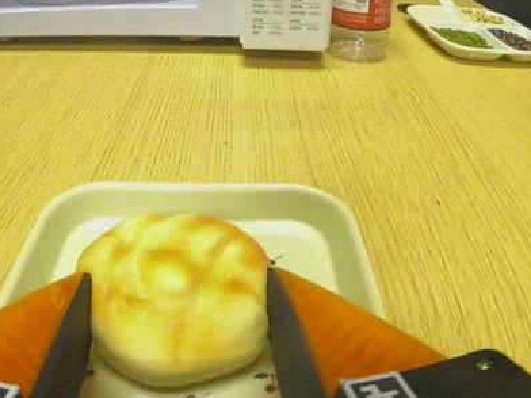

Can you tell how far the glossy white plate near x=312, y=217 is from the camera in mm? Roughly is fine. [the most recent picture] 222
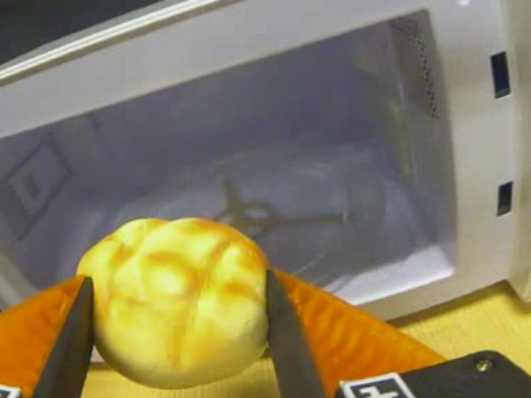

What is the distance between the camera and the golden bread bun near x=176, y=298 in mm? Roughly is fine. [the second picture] 127
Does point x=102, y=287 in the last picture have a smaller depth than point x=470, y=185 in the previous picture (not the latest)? Yep
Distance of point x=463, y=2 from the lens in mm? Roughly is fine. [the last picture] 135
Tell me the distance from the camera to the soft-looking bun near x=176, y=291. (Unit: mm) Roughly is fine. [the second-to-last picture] 136
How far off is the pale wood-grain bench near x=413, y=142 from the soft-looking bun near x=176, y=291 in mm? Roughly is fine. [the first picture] 205
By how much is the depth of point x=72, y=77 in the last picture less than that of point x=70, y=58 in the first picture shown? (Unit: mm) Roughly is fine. 214
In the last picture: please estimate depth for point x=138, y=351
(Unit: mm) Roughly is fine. 123
